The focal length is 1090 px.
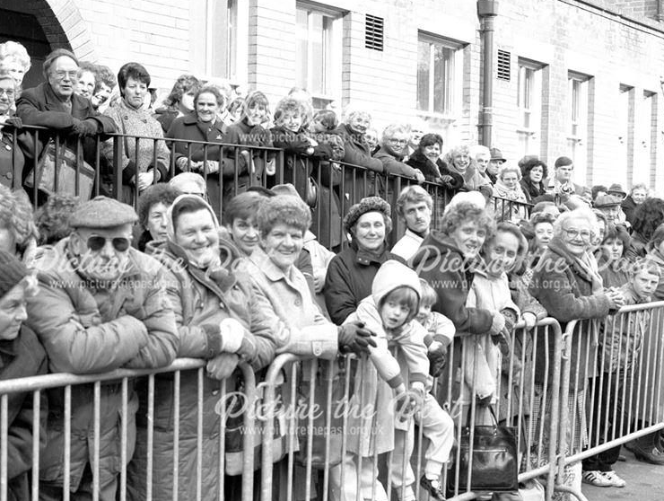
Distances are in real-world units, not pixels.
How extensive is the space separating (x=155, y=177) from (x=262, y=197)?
76.7 inches

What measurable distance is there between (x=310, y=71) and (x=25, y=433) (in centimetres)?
1027

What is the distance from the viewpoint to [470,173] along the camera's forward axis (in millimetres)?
11908

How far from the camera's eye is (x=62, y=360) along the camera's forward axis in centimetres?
407

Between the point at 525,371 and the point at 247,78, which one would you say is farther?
the point at 247,78

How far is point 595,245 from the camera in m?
7.75

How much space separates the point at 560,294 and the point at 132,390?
3578 millimetres

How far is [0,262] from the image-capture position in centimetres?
386

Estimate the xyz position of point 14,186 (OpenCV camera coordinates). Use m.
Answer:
(-1.91, -0.39, 6.56)

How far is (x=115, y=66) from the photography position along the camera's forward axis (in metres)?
10.7

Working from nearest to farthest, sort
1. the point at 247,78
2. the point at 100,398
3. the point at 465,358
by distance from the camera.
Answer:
the point at 100,398
the point at 465,358
the point at 247,78

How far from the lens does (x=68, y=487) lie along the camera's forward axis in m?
4.14

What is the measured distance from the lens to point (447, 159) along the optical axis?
463 inches

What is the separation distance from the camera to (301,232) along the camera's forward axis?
18.0ft

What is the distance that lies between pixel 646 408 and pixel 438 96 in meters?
8.83

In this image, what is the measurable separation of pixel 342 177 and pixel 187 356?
4.79 meters

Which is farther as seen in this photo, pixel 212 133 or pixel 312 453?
pixel 212 133

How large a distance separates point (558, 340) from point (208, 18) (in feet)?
22.2

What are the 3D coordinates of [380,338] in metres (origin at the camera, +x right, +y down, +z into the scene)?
(0.24, 0.45, 5.49)

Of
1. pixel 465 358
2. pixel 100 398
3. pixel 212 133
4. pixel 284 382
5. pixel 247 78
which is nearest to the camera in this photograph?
pixel 100 398

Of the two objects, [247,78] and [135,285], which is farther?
[247,78]

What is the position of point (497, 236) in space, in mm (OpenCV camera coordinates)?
(1034, -87, 6786)

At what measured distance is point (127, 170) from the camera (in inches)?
295
